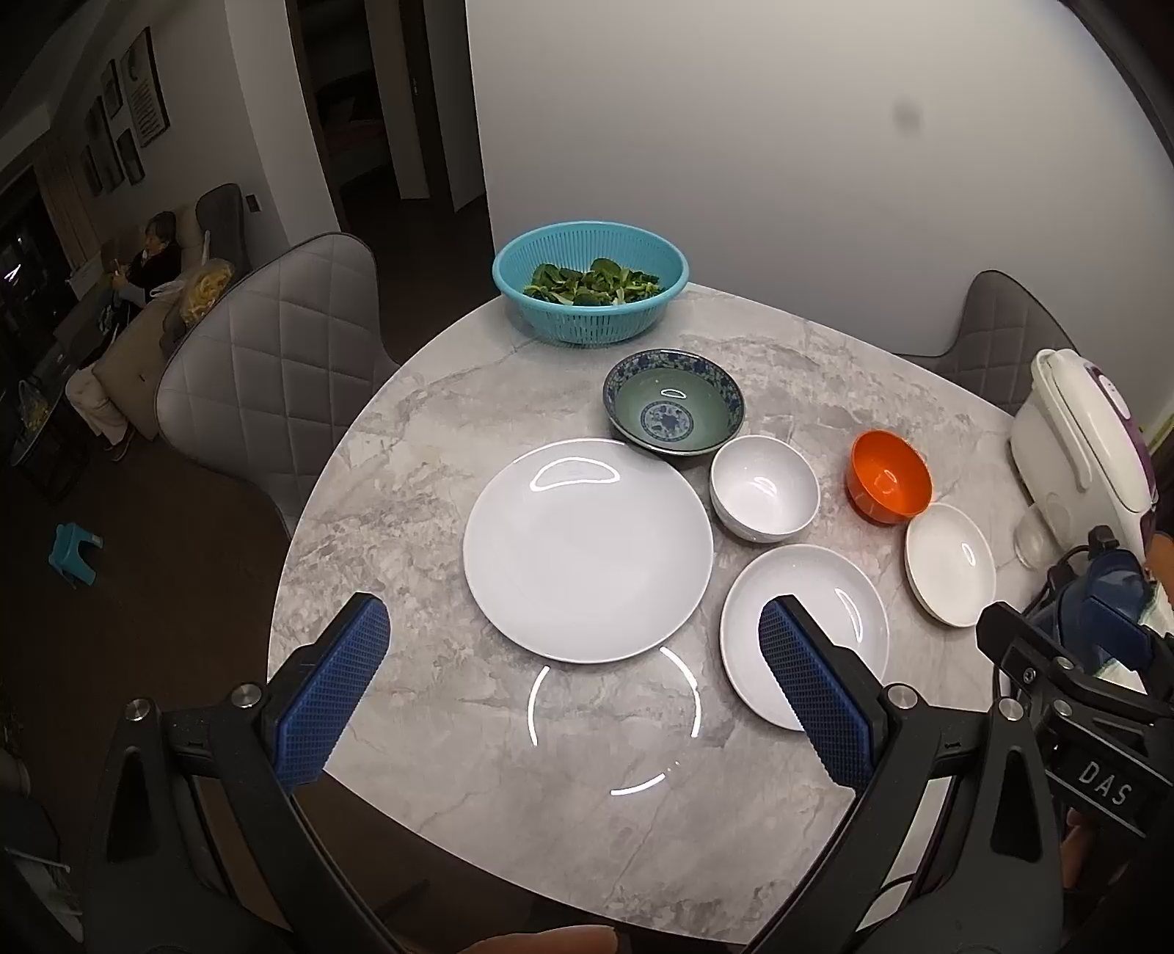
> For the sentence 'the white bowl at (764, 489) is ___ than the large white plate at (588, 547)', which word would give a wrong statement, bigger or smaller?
Bigger.
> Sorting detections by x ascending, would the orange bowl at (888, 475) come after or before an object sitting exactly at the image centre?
After.
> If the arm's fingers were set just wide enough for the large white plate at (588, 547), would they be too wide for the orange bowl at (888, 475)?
Yes.
